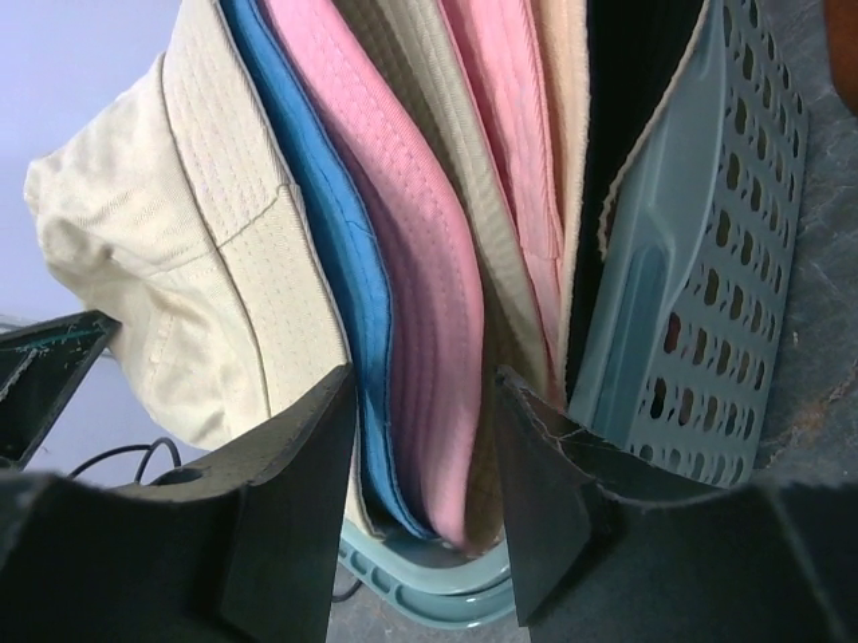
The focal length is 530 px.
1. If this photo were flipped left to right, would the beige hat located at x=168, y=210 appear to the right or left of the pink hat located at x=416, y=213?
right
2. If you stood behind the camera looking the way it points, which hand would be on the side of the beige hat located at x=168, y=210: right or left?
left
